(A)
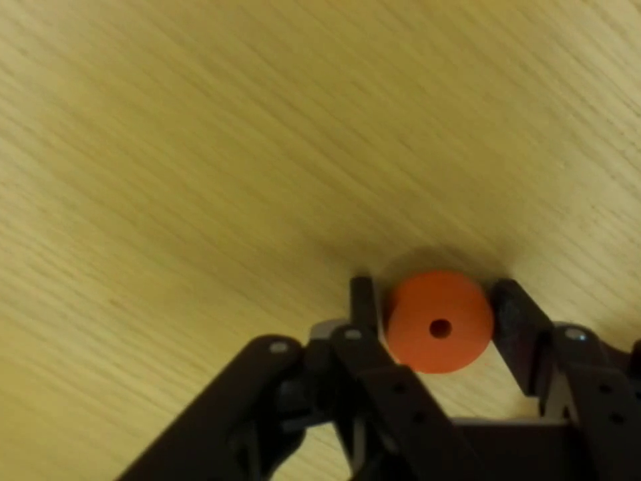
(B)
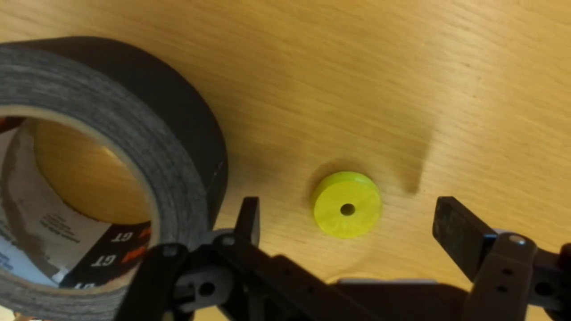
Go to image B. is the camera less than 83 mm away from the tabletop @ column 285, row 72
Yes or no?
No.
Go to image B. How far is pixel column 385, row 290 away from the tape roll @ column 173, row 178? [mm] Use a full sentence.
The distance separating pixel column 385, row 290 and the tape roll @ column 173, row 178 is roughly 80 mm.
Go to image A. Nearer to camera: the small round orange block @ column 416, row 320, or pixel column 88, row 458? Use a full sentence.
Of the small round orange block @ column 416, row 320 and pixel column 88, row 458, the lower depth value goes to the small round orange block @ column 416, row 320.
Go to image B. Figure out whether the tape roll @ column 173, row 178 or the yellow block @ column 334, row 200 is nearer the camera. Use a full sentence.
Of the yellow block @ column 334, row 200 and the tape roll @ column 173, row 178, the one in front from the camera's view is the tape roll.
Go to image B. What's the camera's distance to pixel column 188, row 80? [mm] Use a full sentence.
The estimated depth of pixel column 188, row 80 from the camera is 152 mm.
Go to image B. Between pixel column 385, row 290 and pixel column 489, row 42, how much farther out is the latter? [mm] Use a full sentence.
Behind pixel column 385, row 290, at a greater camera distance, sits pixel column 489, row 42, by 51 mm.
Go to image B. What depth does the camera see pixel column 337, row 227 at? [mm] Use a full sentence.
Pixel column 337, row 227 appears at a camera distance of 173 mm.
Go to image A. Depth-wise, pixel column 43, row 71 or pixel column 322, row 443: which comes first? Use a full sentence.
Of pixel column 43, row 71 and pixel column 322, row 443, the one in front from the camera's view is pixel column 43, row 71.
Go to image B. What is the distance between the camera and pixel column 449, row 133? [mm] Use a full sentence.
From the lens, pixel column 449, row 133 is about 162 mm away.
